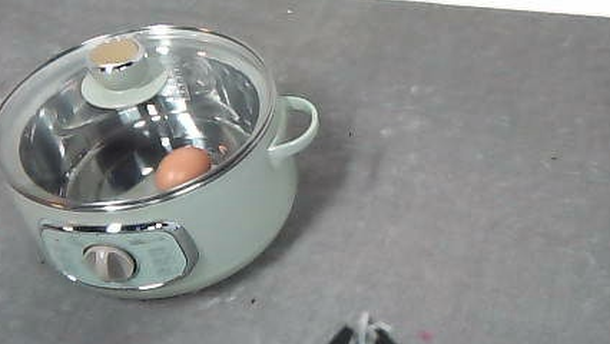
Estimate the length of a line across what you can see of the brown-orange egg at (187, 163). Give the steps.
Real span ≈ 5.0 cm
Edge pixels: (155, 177), (206, 155)
Apparent span = sqrt((206 - 155)^2 + (177 - 155)^2) = 56 px
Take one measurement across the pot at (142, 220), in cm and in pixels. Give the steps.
Real span ≈ 23.0 cm
Edge pixels: (34, 235), (274, 81)
Apparent span = sqrt((274 - 34)^2 + (235 - 81)^2) = 285 px
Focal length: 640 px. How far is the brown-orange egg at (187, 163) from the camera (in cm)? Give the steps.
Depth = focal length * real span / apparent span = 640 * 5.0 / 56 = 57.1 cm
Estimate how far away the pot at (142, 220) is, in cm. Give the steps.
Depth = focal length * real span / apparent span = 640 * 23.0 / 285 = 51.6 cm
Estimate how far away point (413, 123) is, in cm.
71.8
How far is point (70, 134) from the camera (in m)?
0.59
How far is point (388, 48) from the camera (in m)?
0.81
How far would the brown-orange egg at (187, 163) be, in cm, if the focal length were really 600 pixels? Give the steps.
Depth = focal length * real span / apparent span = 600 * 5.0 / 56 = 53.6 cm
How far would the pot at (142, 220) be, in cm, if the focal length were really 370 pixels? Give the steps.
Depth = focal length * real span / apparent span = 370 * 23.0 / 285 = 29.9 cm
